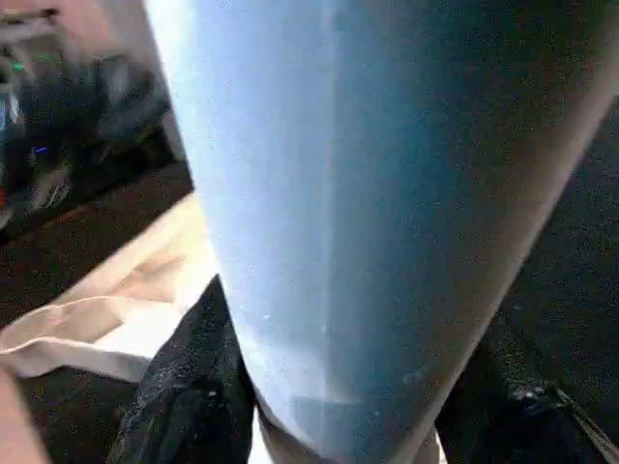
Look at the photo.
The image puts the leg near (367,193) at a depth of 4.1 cm.
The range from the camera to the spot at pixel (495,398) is 6.5 cm.
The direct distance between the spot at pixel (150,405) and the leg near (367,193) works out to 4.8 cm.
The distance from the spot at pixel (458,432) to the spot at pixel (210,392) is 4.9 cm.
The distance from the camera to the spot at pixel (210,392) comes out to 6.2 cm.
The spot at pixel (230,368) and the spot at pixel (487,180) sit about 5.2 cm from each other.
